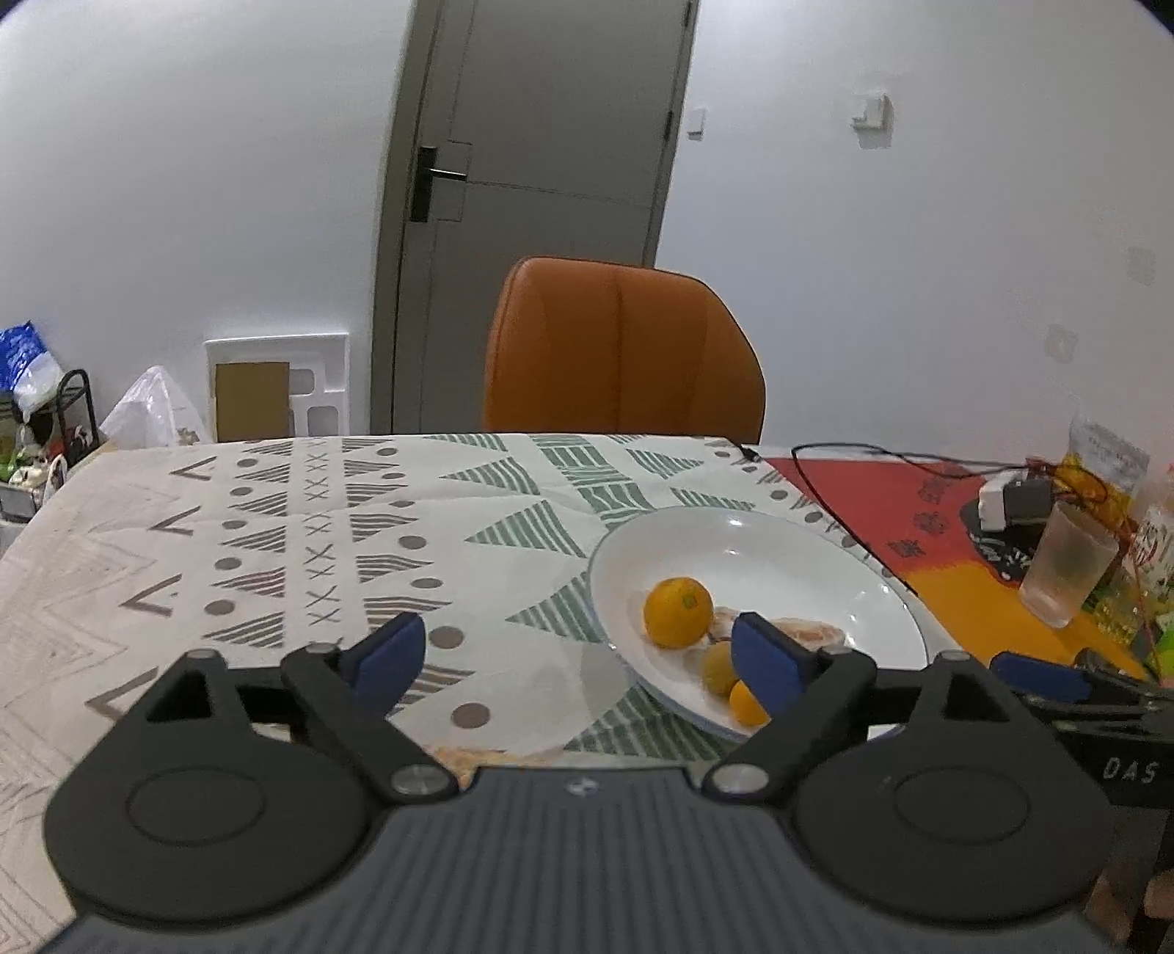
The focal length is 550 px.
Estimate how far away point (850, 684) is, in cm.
8.3
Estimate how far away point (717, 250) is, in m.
1.40
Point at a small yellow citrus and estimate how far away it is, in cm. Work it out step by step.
Position in the image: (679, 607)
Opposite edges: (677, 577), (677, 649)
Span in pixels = 649 − 577 = 72 px
Actual span ≈ 4.0 cm
Distance from the camera = focal length × actual span / span in pixels = 550 × 4.0 / 72 = 30.6 cm
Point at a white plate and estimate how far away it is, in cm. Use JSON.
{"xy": [764, 564], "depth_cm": 35.8}
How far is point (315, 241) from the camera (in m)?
1.32
